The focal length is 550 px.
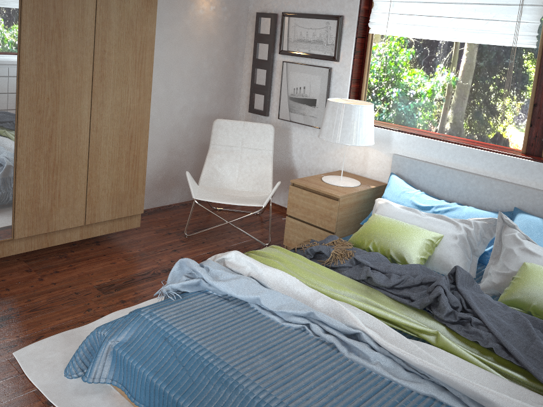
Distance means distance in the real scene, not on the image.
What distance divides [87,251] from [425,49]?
2.73 meters

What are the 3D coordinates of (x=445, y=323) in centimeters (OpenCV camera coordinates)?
(73, 49, 246)

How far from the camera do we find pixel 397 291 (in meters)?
2.72

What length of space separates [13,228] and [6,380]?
1026 millimetres

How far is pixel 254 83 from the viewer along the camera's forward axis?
4.85 m

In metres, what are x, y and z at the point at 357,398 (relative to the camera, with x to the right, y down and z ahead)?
(0.30, 0.67, 2.08)

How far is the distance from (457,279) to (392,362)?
0.60m

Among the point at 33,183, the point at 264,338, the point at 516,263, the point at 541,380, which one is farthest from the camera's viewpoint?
the point at 33,183

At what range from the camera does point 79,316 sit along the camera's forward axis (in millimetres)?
2967

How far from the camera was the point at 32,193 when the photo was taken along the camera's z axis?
10.5 feet

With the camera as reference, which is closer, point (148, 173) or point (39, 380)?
point (39, 380)

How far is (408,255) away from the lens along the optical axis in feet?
10.3

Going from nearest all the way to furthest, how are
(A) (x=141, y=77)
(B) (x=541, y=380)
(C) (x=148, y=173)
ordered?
(B) (x=541, y=380) < (A) (x=141, y=77) < (C) (x=148, y=173)

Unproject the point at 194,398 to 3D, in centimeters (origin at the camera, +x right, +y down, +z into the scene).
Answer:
(-27, 68, 210)

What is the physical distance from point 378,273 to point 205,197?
5.39ft

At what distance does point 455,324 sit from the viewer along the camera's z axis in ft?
8.02

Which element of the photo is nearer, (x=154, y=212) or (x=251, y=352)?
(x=251, y=352)

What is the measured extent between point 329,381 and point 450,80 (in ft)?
8.10

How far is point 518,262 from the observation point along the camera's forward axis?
2.97 m

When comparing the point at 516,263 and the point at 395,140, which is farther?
the point at 395,140

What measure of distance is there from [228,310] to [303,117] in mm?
2343

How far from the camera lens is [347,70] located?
4.21m

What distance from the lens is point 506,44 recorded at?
3.50 m
